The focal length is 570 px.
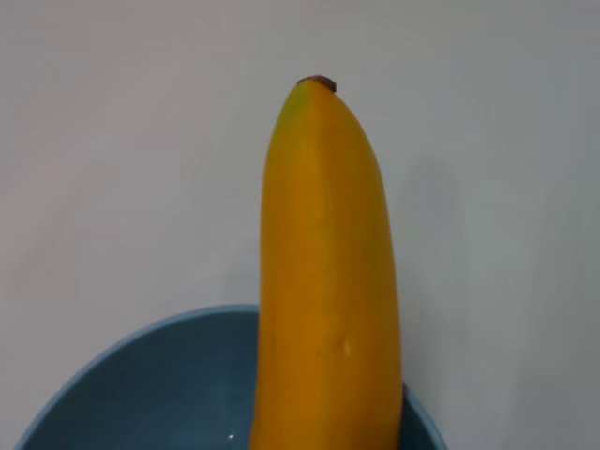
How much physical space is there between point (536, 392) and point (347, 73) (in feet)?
0.805

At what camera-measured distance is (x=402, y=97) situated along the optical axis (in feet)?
1.195

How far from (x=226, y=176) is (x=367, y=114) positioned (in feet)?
0.323

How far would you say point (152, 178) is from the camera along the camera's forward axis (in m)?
0.376

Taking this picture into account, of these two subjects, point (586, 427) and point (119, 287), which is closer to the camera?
point (586, 427)

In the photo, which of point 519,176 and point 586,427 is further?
point 519,176

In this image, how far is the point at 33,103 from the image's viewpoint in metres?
0.469

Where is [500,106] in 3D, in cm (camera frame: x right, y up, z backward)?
(11.4, 7.1, -33.8)

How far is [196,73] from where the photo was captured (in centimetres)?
43.9

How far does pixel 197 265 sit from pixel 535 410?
0.607ft

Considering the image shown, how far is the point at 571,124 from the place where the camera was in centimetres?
31.6

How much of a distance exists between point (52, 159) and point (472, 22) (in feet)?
1.025

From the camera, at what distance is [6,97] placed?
48.5 cm

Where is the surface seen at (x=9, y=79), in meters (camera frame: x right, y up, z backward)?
(-0.260, 0.129, -0.503)

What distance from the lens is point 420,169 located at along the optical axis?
0.322m

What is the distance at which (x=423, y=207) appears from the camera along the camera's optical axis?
305 mm

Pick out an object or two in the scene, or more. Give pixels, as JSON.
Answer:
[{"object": "banana", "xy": [327, 273]}, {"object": "bowl", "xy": [140, 376]}]

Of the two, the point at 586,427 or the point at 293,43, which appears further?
the point at 293,43
